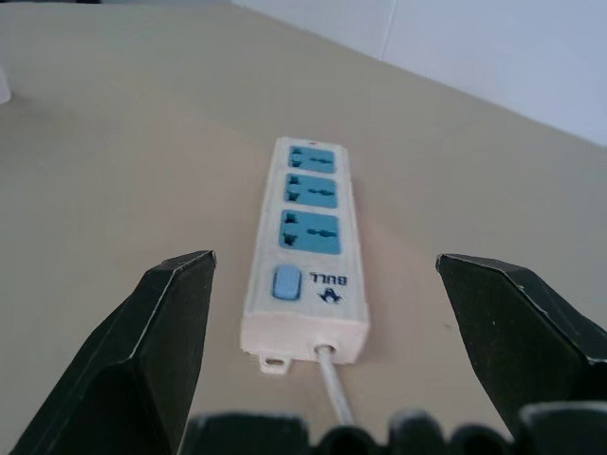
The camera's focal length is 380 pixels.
The vector from the point at <110, 324> to the strip at <305, 243> has a length of 143 mm.
The vector from the point at <553, 350> to the point at <495, 96> has a length of 541 mm.
The vector from the point at <491, 359> to the point at <517, 373> has a length of 8 mm.
